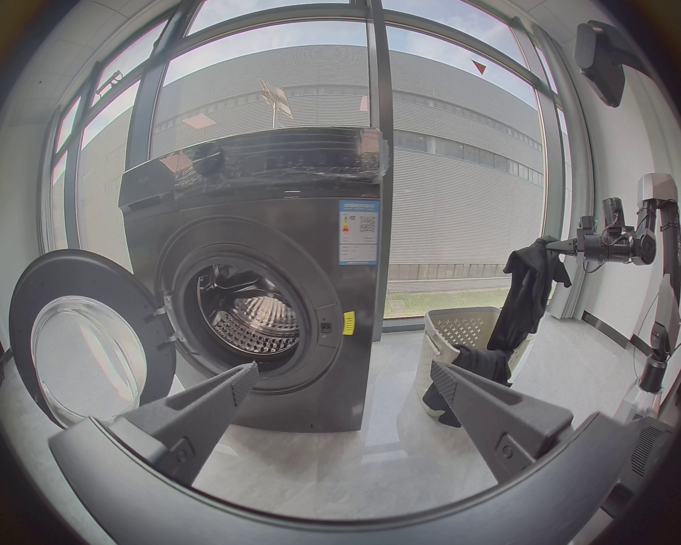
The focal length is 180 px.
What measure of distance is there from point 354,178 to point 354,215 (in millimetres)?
59

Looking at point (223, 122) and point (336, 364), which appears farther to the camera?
point (223, 122)

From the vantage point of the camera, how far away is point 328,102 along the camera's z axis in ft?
2.458

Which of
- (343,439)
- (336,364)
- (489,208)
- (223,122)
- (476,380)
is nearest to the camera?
(476,380)

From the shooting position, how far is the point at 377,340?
1.020m

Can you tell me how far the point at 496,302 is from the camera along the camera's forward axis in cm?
114.9

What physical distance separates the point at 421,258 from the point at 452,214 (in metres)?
0.323

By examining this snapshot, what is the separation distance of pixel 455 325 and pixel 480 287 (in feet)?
2.222

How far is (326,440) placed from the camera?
48.1 centimetres

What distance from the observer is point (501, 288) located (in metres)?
1.118

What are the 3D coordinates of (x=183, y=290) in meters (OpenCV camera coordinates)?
(-0.346, 0.040, 0.325)

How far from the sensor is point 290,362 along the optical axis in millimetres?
391

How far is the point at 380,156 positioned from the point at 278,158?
0.161 metres

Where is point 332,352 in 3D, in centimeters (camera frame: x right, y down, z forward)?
(-2.0, 17.7, 38.5)

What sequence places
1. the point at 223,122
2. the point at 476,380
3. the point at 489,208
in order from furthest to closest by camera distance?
the point at 489,208 → the point at 223,122 → the point at 476,380

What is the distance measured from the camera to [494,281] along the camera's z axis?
109.4 cm

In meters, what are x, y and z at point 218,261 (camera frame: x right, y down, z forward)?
(-0.233, -0.020, 0.310)

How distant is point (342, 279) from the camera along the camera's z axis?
32.9 cm

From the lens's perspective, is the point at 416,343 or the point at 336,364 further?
the point at 416,343

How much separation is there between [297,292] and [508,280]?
1552 mm

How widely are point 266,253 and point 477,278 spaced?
1.314 metres

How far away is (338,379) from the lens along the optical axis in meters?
0.408

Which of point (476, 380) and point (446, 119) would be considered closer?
point (476, 380)
